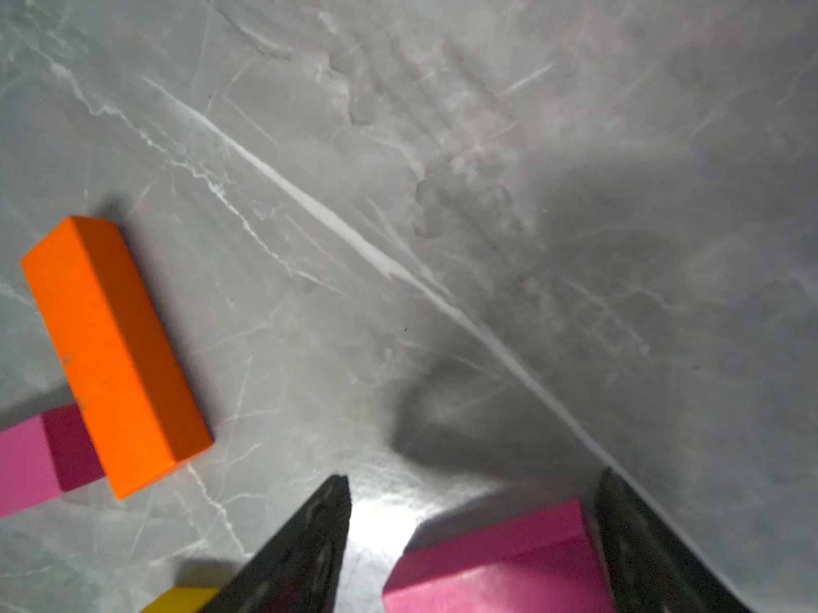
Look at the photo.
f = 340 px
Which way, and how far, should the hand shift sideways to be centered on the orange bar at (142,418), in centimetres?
Roughly 10.6cm left for the orange bar at (142,418).

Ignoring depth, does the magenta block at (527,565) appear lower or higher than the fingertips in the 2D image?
In the 2D image, the magenta block at (527,565) appears lower than the fingertips.

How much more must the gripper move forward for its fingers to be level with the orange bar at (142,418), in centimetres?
About 2.2cm, forward only.

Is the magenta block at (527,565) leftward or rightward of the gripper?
That's right.

